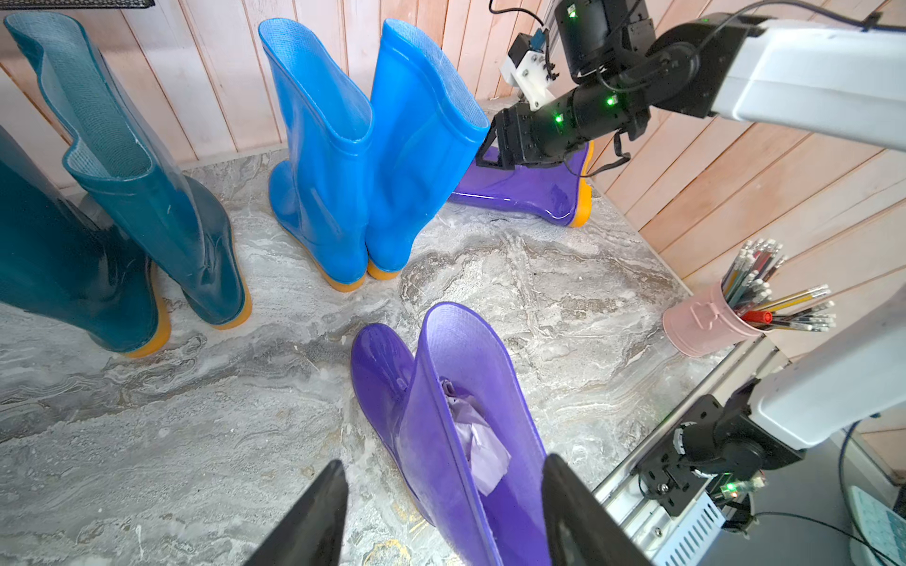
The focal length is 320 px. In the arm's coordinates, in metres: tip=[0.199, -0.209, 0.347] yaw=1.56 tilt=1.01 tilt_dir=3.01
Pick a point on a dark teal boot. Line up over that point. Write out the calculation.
Dark teal boot: pixel (165, 209)
Where the gripper would land: (391, 484)
Offset right in the picture ~ -0.185 m
Offset up in the picture ~ 0.157 m
Picture right, in the arm's axes = (cos(yaw), sin(yaw)) = (cos(1.56), sin(1.56)) = (0.011, 1.000)
Picture up, in the arm's axes = (-sin(yaw), cos(yaw)) = (-1.000, 0.011)
Move = offset right * picture right + offset up * picture up = -0.185 * (0.011, 1.000) + 0.157 * (-1.000, 0.011) = (-0.159, -0.183) m
Target = tip + move = (0.199, -0.209) + (-0.159, -0.183) = (0.040, -0.392) m
Distance to move = sqrt((-0.159)**2 + (-0.183)**2) = 0.242 m
Lined up to begin with (within 0.02 m)? 0.242 >= 0.02, so no
